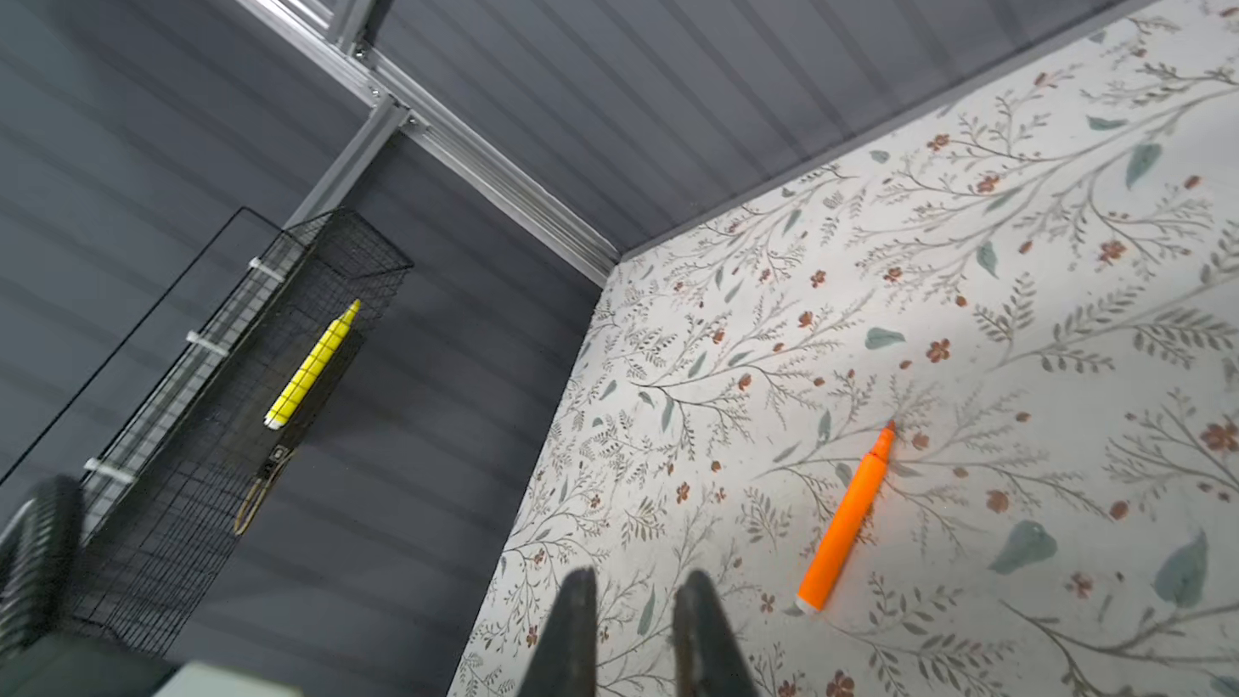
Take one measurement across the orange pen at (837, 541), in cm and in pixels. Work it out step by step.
Actual size ≈ 12.1 cm
Edges: (806, 609), (894, 422)
Size in the image = √((894 − 806)² + (609 − 422)²) = 207 px
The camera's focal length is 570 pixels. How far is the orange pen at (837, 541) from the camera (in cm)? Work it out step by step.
Depth = focal length × actual size / size in the image = 570 × 12.1 / 207 = 33.3 cm
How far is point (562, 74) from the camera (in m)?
0.679
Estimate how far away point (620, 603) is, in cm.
47.9
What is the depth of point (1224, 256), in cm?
28.7
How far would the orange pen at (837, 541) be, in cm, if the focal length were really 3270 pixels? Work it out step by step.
Depth = focal length × actual size / size in the image = 3270 × 12.1 / 207 = 191.1 cm
